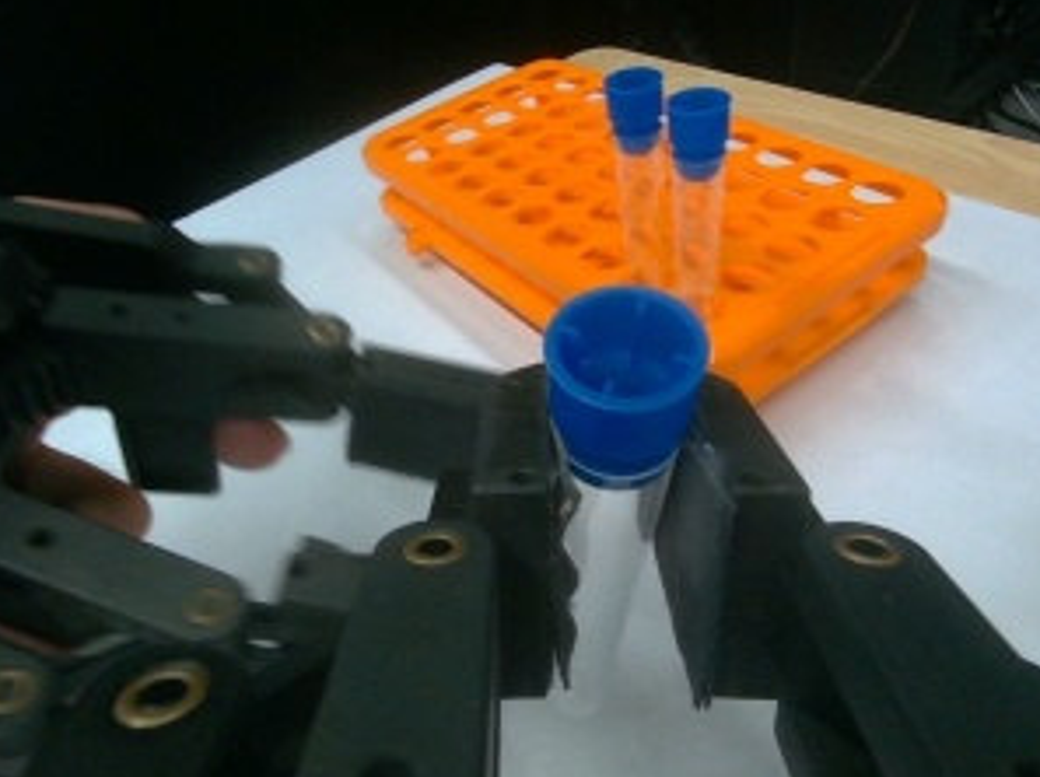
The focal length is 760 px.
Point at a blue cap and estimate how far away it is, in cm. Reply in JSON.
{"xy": [698, 103], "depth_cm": 18.9}
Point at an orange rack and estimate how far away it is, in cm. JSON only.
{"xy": [491, 166], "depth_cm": 33.6}
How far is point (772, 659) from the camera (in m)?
0.08
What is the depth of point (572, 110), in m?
0.37
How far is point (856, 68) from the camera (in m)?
1.40
